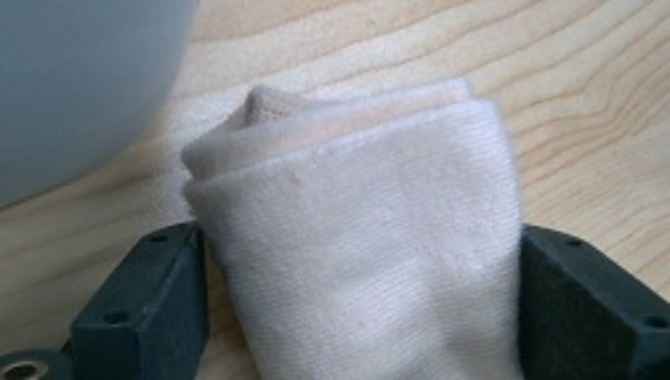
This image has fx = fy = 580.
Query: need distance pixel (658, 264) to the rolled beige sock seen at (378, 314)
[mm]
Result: 109 millimeters.
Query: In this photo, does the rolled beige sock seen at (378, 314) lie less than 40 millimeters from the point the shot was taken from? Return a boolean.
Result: False
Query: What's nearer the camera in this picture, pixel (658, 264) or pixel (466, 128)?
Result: Pixel (466, 128).
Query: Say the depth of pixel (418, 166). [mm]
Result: 81 millimeters.
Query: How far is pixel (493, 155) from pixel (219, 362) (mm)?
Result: 62 millimeters.
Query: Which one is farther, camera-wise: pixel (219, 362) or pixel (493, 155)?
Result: Pixel (219, 362).
